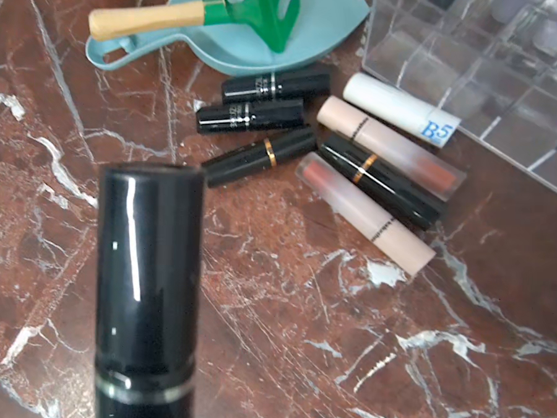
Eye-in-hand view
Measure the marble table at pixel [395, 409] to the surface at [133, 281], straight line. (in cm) I'd say 24.6 cm.
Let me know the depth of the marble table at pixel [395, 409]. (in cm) About 27.8 cm from the camera.
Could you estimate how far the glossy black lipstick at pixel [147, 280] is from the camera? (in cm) It's roughly 7.0 cm from the lens.
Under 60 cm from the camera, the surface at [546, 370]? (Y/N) Y
